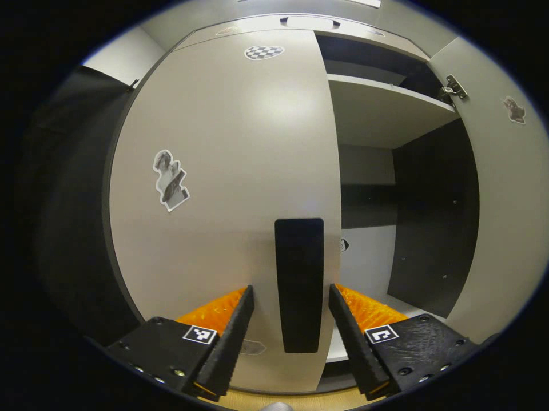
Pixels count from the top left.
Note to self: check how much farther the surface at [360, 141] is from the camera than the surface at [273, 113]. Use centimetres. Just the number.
23.0
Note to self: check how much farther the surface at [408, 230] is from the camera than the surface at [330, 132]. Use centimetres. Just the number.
21.8
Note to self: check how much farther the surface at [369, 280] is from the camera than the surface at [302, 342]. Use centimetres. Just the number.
30.2
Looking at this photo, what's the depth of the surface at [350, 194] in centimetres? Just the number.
42.1
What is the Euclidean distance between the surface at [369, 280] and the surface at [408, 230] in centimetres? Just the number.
19.4
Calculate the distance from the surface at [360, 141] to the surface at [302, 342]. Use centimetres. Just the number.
43.9
